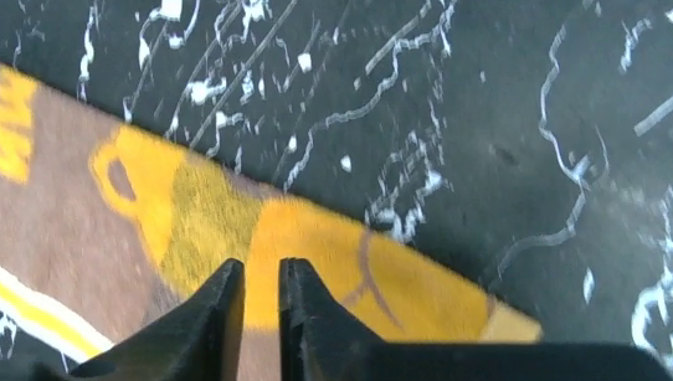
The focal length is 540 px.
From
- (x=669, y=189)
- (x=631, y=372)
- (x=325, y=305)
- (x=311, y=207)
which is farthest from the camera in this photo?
(x=311, y=207)

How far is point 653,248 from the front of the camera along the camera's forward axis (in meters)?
0.192

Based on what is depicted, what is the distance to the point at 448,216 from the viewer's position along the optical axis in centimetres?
21.6

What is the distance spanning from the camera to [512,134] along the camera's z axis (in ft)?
0.682

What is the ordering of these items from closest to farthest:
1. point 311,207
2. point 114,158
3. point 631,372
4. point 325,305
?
point 631,372 < point 325,305 < point 311,207 < point 114,158

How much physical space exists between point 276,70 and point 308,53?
0.055 ft

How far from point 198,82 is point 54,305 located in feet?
0.491

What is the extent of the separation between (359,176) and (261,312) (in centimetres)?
7.4

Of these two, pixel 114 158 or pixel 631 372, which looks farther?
pixel 114 158

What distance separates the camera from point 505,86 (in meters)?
0.208

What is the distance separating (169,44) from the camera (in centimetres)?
26.2

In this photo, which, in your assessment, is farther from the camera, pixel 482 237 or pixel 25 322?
pixel 25 322

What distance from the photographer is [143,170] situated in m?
0.257

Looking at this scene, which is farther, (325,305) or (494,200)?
(494,200)

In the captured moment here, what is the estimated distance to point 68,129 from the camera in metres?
0.280

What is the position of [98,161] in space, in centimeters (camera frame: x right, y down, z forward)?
(-12.4, -1.5, 27.0)

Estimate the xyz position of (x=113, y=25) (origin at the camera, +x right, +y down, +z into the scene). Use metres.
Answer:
(-0.117, -0.087, 0.275)

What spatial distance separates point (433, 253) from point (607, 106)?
0.081 m

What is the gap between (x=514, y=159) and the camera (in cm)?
20.8

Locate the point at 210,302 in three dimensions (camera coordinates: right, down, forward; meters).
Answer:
(-0.025, 0.022, 0.103)

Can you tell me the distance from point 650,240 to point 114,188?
23.3cm

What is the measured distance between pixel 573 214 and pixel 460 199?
40mm

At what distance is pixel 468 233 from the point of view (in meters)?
0.213
